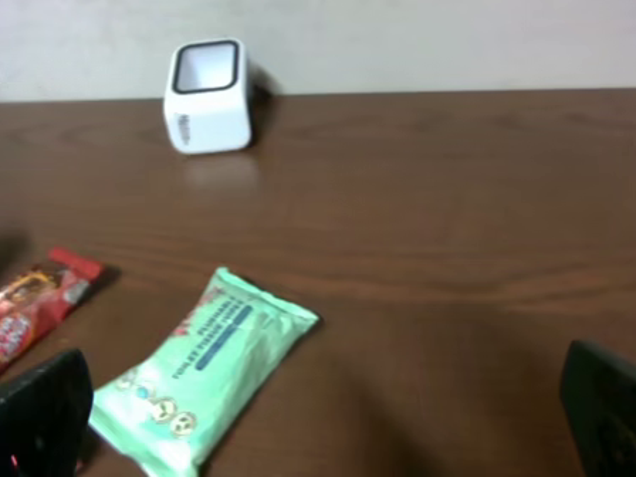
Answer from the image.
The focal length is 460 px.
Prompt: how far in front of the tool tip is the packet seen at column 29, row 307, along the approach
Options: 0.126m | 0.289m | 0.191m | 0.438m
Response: 0.191m

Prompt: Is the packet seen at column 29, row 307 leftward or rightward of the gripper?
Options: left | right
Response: left

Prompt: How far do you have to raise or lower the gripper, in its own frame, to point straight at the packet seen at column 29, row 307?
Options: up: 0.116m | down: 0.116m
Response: down: 0.116m

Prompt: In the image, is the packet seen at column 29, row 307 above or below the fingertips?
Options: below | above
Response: above

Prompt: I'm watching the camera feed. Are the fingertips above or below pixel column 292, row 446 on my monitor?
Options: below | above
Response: above

